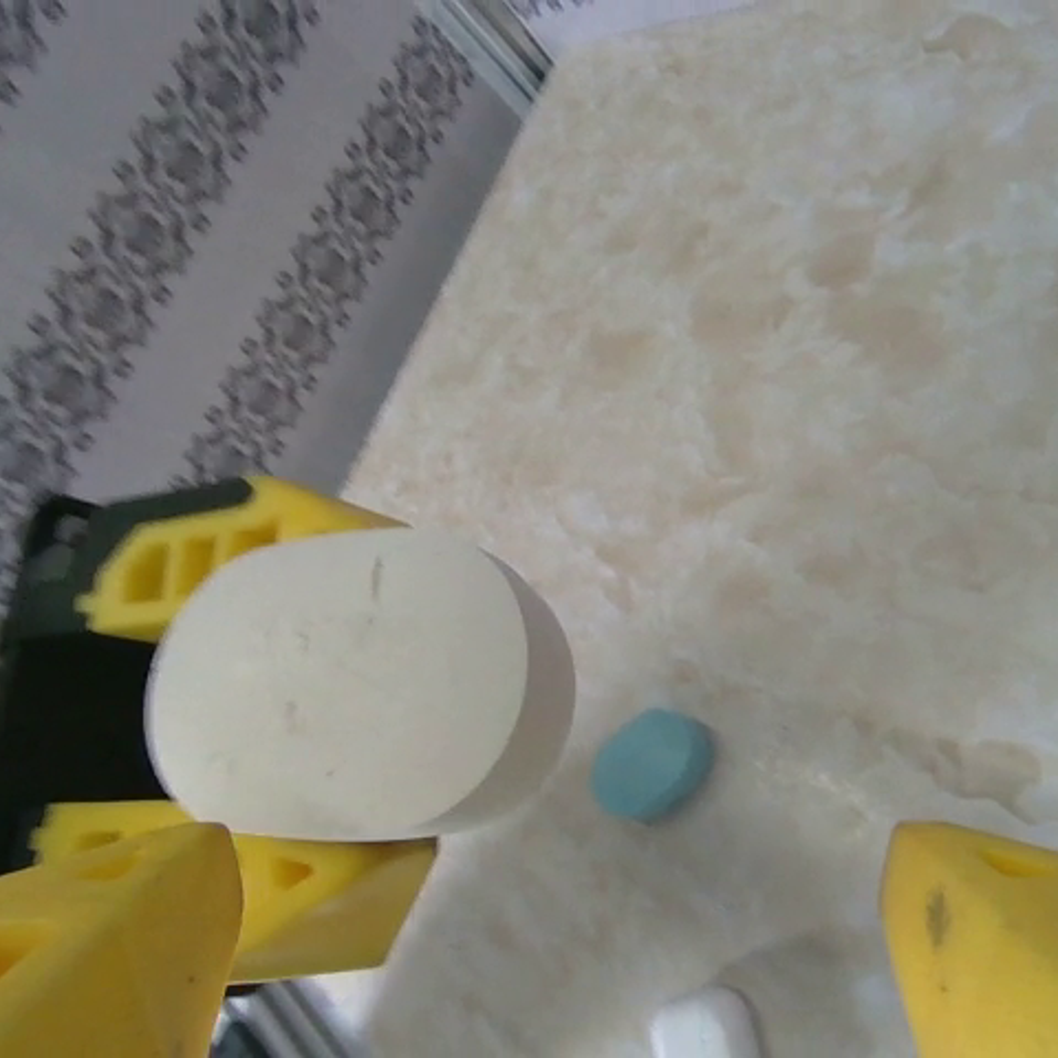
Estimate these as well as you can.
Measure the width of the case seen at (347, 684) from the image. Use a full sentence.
In reality, the case seen at (347, 684) is 41mm wide.

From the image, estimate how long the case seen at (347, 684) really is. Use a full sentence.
A ruler laid along the case seen at (347, 684) would read about 60mm.

